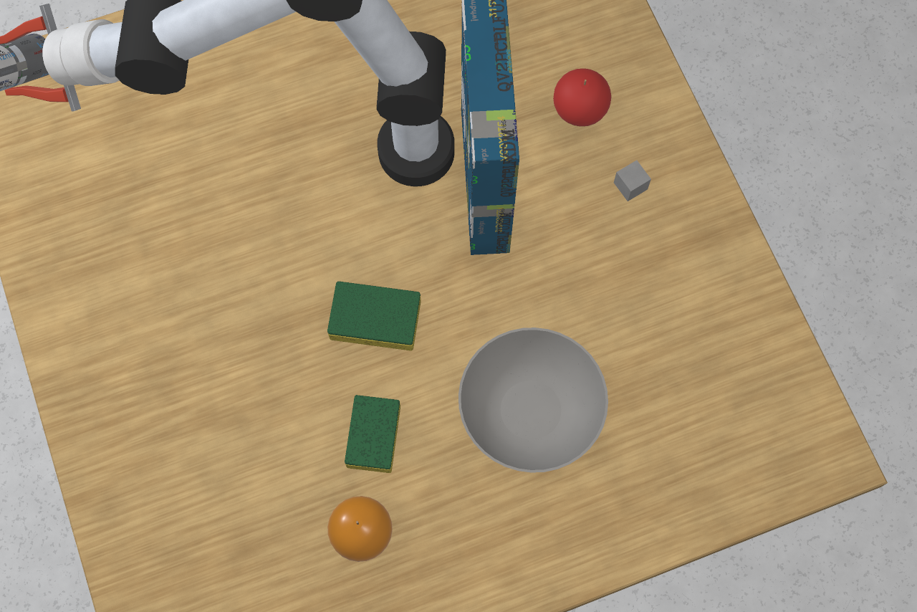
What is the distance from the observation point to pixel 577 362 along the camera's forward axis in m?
1.564

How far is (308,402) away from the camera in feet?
5.193

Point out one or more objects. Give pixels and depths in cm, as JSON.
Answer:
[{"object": "block", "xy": [632, 180], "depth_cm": 164.7}, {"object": "box", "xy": [488, 125], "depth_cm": 140.0}]

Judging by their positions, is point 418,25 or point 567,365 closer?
point 567,365

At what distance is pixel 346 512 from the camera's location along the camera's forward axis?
4.832ft

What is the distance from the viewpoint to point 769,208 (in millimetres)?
2456

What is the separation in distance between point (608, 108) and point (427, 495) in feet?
1.826

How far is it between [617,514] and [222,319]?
547mm

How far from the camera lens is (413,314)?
1589mm

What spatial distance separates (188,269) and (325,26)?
0.391 metres

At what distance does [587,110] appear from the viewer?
1653 millimetres

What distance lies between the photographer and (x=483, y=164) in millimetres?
1395

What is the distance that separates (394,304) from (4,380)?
42.07 inches

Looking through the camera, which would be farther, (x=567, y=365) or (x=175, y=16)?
(x=567, y=365)

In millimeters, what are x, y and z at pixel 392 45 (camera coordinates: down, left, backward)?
(-285, 72, -1401)

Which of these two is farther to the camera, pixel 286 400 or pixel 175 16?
pixel 286 400

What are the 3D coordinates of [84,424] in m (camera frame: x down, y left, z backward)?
(0.146, 0.458, -1.573)

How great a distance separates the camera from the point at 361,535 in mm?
1461
